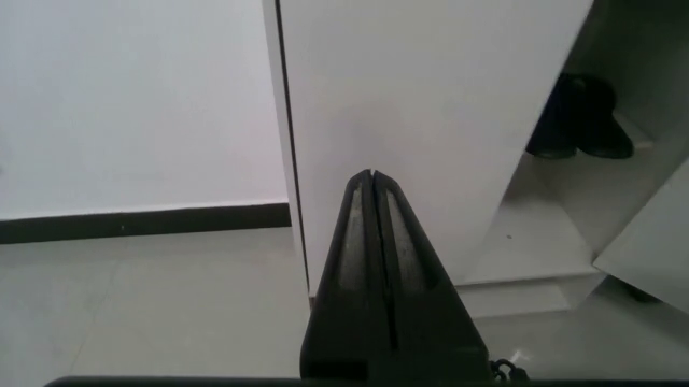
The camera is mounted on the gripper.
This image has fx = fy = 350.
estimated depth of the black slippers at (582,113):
22 inches
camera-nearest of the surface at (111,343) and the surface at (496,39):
the surface at (496,39)
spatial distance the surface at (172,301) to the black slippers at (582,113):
35 inches
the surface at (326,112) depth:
14 inches
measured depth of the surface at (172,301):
31 inches
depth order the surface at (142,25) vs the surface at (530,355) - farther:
the surface at (530,355)
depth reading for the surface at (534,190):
32 inches
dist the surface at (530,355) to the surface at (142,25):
38 inches
